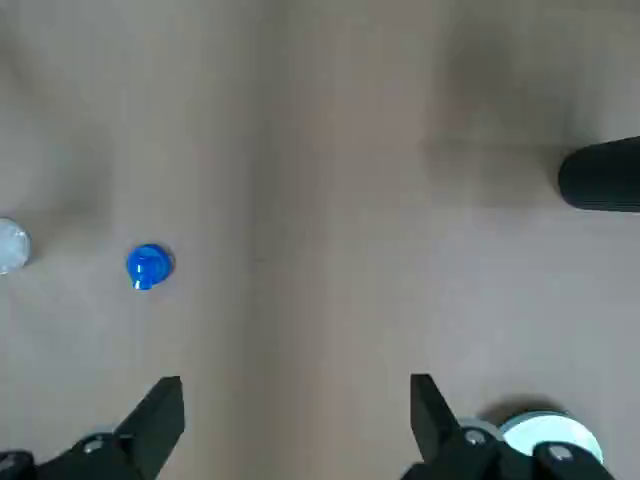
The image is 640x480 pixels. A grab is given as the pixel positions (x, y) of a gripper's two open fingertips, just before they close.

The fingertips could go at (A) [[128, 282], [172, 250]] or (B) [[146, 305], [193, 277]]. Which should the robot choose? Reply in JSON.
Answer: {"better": "A", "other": "misses"}

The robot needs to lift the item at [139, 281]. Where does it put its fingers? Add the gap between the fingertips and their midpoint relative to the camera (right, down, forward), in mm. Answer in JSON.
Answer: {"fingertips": [[138, 240], [161, 291]], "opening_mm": 86, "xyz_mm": [-267, 38, 601]}

